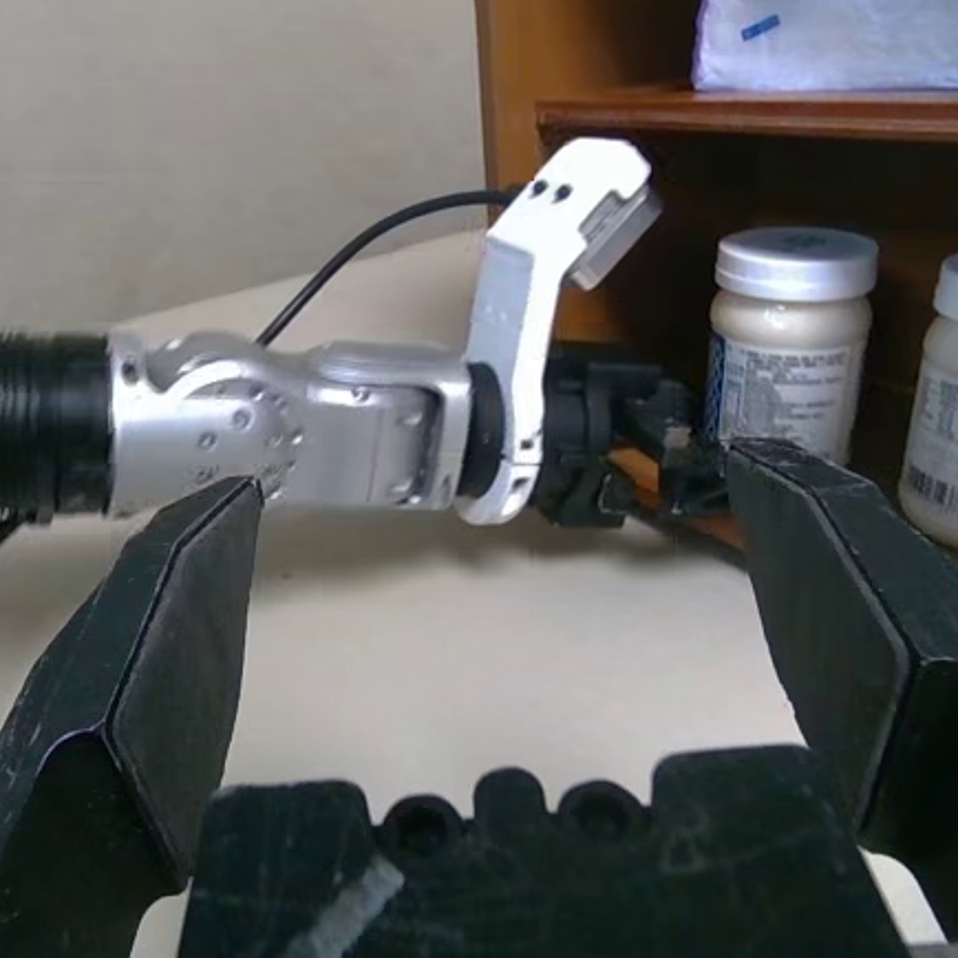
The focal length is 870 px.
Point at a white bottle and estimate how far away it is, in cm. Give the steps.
Position in the image: (793, 316)
Opposite edges: (713, 333), (865, 349)
Span in the image = √((865 - 713)² + (349 - 333)²) = 153 px
Real span ≈ 4.6 cm
Depth = focal length · real span / span in the image = 870 · 4.6 / 153 = 26.2 cm
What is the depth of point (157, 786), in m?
0.072
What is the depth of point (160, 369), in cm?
24.1
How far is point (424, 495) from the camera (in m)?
0.276
